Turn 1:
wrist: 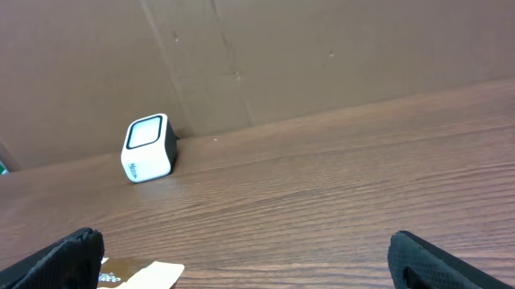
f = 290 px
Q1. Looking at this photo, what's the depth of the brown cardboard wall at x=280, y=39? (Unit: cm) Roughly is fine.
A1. 56 centimeters

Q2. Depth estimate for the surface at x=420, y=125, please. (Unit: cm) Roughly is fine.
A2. 47 centimeters

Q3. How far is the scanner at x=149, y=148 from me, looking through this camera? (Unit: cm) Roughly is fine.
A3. 55 centimeters

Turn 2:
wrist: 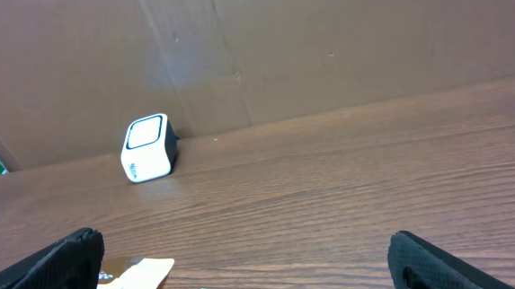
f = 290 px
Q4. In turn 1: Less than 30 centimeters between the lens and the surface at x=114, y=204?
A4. no

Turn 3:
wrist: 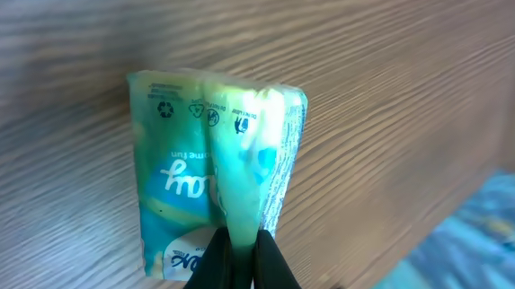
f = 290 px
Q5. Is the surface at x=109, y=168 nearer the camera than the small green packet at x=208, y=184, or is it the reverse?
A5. the small green packet at x=208, y=184

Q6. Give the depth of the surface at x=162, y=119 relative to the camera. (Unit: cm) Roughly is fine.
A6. 9 centimeters

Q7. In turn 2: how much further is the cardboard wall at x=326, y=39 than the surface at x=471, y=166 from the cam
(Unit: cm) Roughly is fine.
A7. 19 centimeters

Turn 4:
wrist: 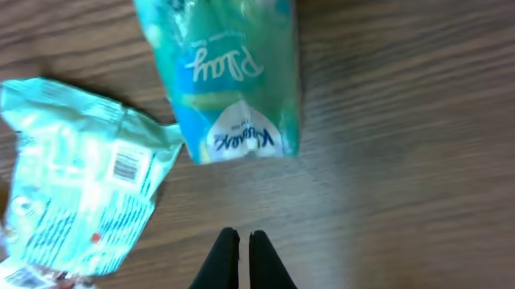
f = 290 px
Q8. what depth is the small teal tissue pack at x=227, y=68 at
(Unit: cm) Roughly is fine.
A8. 9 centimeters

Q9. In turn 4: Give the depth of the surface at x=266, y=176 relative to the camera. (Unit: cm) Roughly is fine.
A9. 16 centimeters

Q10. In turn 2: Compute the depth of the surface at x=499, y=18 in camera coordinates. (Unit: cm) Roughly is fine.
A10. 49 centimeters

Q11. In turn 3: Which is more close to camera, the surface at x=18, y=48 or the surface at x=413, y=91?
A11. the surface at x=18, y=48

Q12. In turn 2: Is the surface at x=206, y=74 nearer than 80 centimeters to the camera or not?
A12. yes

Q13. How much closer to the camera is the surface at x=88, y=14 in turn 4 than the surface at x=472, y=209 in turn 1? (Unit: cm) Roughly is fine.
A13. 19 centimeters

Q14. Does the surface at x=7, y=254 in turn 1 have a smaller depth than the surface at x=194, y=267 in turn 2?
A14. no

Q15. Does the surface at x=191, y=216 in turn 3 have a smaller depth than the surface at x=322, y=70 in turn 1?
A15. yes

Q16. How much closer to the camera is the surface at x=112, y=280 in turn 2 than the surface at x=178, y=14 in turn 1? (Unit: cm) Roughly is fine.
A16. 25 centimeters

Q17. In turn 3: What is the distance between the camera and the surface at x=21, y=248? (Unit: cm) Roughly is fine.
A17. 14 centimeters

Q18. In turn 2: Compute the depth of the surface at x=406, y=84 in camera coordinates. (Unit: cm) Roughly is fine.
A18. 57 centimeters

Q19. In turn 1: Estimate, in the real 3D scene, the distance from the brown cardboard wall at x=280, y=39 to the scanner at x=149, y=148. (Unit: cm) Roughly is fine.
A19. 33 centimeters

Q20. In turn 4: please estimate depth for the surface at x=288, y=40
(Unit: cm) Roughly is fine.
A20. 10 centimeters

